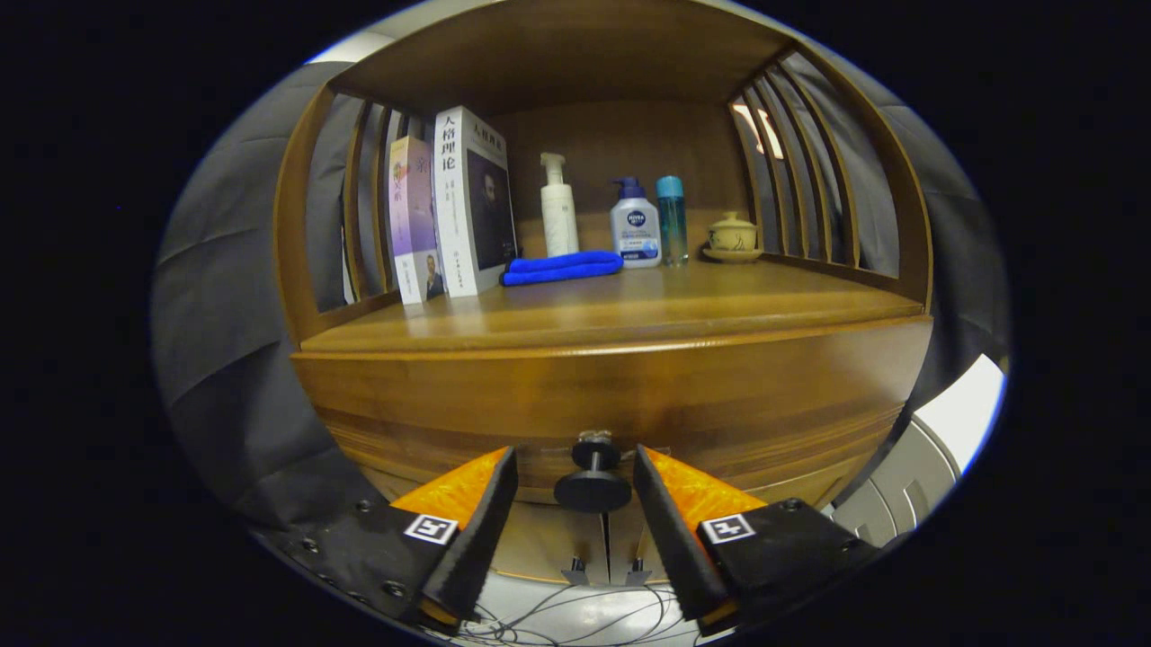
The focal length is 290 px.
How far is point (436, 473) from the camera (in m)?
0.177
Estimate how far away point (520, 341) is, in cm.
14.4
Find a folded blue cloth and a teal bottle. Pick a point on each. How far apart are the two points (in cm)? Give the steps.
Folded blue cloth: at (563, 267), depth ≈ 30.9 cm
Teal bottle: at (671, 218), depth ≈ 33.7 cm
Difference across the image ≈ 16.0 cm
Depth difference = 33.7 − 30.9 = 2.8 cm
Total distance = √(difference across the image² + depth difference²) = √(16.0² + 2.8²) = 16.2 cm
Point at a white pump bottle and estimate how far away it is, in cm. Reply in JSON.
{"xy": [558, 206], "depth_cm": 33.8}
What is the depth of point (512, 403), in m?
0.148
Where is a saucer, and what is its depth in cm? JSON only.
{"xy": [732, 255], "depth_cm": 34.2}
